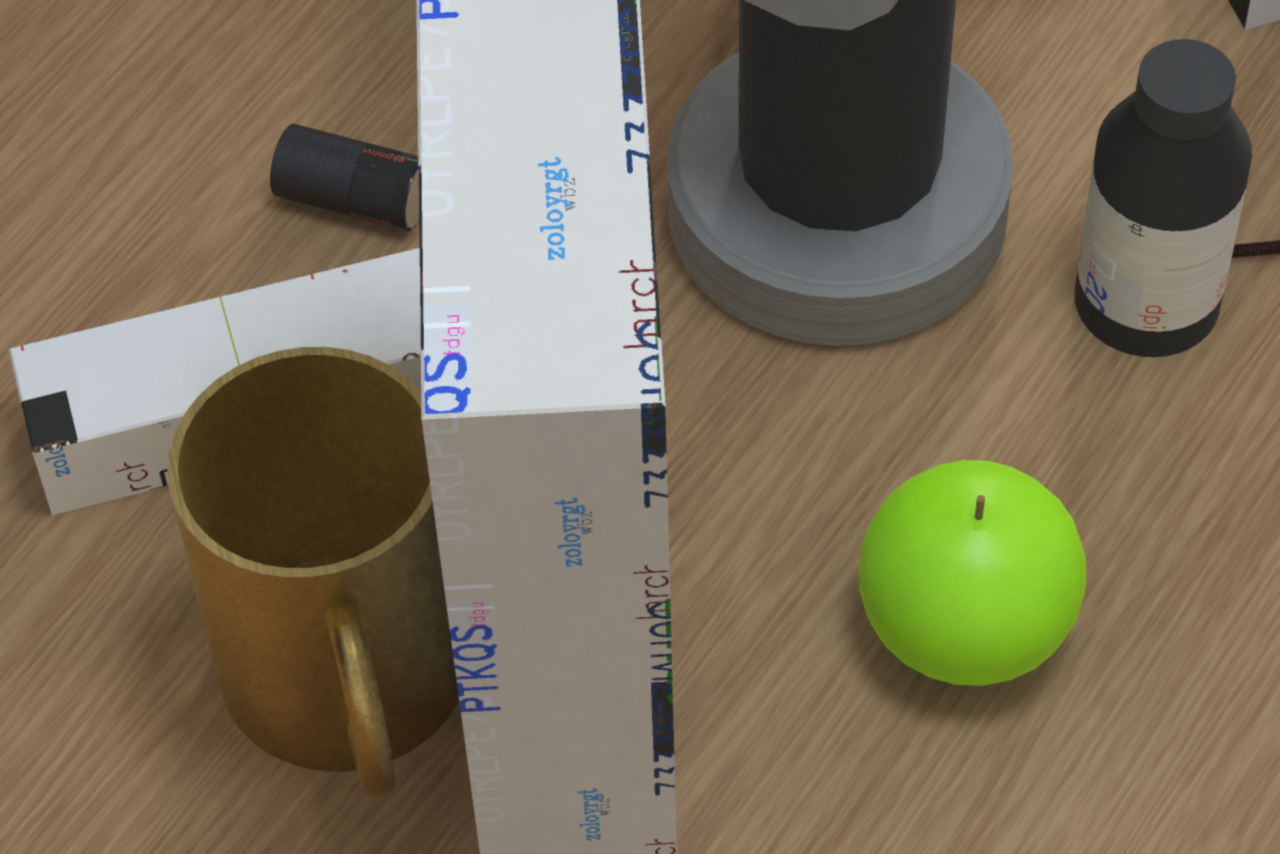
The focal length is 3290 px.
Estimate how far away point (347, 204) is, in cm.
112.7
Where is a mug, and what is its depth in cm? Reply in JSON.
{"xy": [310, 500], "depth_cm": 103.1}
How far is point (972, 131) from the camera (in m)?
1.113
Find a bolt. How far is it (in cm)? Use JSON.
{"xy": [1256, 249], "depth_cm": 112.0}
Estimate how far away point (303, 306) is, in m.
1.074
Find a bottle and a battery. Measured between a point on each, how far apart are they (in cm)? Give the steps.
Bottle: pixel (1164, 204), depth ≈ 103.5 cm
Battery: pixel (346, 176), depth ≈ 112.2 cm
Difference in the image plane ≈ 26.6 cm
Depth difference = 112.2 − 103.5 = 8.7 cm
Total distance = √(difference in the image plane² + depth difference²) = √(26.6² + 8.7²) = 28.0 cm
